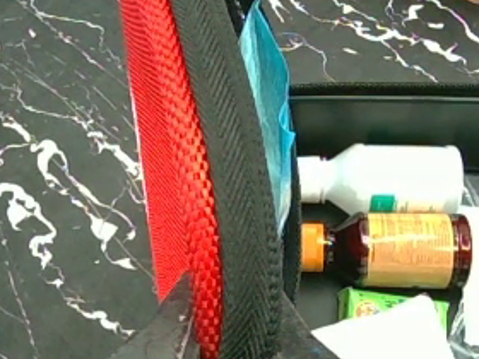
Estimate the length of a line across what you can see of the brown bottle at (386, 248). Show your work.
True span ≈ 4.1 cm
Edges: (386, 214), (386, 286)
Span in pixels = 286 - 214 = 72 px
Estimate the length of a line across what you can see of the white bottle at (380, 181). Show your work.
True span ≈ 4.0 cm
Edges: (380, 146), (380, 211)
Span in pixels = 211 - 146 = 65 px
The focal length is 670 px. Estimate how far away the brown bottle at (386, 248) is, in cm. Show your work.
Distance from the camera = focal length × true span / span in pixels = 670 × 4.1 / 72 = 38.2 cm
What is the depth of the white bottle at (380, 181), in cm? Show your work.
Distance from the camera = focal length × true span / span in pixels = 670 × 4.0 / 65 = 41.2 cm
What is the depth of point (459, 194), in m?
0.397
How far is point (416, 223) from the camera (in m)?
0.385
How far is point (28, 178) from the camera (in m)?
0.467
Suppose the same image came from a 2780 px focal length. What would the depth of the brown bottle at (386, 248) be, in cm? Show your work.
Distance from the camera = focal length × true span / span in pixels = 2780 × 4.1 / 72 = 158.3 cm
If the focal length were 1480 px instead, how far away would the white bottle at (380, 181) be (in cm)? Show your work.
Distance from the camera = focal length × true span / span in pixels = 1480 × 4.0 / 65 = 91.1 cm
